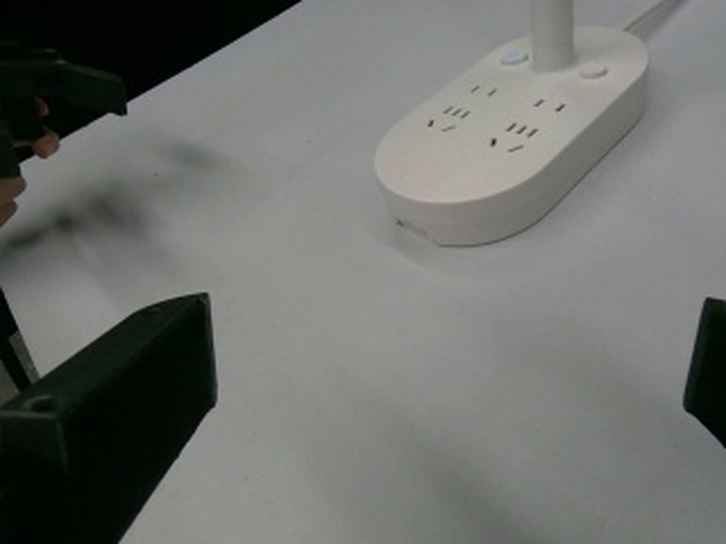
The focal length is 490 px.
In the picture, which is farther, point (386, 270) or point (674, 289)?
point (386, 270)

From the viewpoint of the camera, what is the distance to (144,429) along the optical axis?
0.073 meters

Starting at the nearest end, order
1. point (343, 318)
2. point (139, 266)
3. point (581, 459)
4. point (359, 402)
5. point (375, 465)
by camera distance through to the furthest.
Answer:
1. point (581, 459)
2. point (375, 465)
3. point (359, 402)
4. point (343, 318)
5. point (139, 266)

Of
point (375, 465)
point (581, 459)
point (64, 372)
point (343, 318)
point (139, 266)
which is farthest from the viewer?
point (139, 266)

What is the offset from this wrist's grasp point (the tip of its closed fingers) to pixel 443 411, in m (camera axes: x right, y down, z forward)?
(0.015, 0.048, 0.080)

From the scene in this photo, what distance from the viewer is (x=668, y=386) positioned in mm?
167

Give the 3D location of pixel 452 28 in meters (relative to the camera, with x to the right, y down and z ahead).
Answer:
(0.078, -0.211, 0.420)

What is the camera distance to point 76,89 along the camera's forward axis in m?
0.331

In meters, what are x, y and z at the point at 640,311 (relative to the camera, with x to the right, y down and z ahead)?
(0.112, 0.016, 0.190)

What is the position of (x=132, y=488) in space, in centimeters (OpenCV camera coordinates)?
(-3.2, 3.0, 7.1)

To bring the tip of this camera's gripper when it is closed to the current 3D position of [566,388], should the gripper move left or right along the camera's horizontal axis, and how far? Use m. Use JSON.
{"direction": "right", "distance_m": 0.059}

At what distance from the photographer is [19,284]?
361mm

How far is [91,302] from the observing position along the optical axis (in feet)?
1.045

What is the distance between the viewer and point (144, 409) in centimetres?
7.3

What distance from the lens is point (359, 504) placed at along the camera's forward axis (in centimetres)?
17.9

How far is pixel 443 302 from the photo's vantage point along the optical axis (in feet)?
0.746

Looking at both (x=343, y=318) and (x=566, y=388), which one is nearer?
(x=566, y=388)

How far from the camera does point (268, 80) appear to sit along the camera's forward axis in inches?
18.50

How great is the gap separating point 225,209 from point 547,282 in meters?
0.221

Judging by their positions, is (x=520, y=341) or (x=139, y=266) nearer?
(x=520, y=341)

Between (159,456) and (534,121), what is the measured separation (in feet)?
0.760

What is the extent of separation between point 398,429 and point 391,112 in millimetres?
243

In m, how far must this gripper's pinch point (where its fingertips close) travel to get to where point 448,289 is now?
0.122

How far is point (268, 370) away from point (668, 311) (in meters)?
0.174

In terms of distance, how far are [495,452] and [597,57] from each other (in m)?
0.224

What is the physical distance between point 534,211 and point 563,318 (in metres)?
0.059

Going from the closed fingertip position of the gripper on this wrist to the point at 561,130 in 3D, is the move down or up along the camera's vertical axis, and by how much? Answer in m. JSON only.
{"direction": "up", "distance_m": 0.076}
